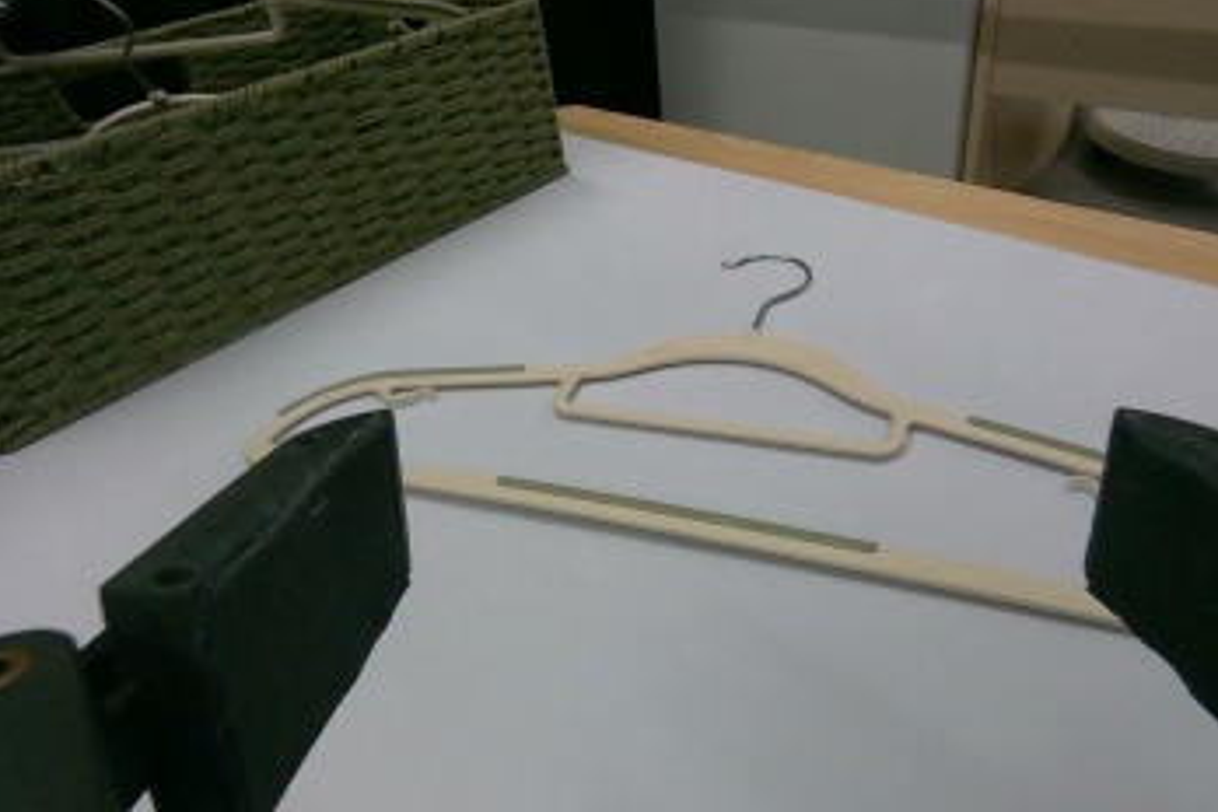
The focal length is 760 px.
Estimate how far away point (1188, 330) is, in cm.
33.9
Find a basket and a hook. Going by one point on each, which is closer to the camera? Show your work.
Basket: pixel (141, 243), depth ≈ 37.5 cm
Hook: pixel (733, 264), depth ≈ 43.0 cm
Compare the depths: 37.5 < 43.0
Answer: basket
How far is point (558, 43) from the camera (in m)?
1.353
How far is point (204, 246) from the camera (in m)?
0.397
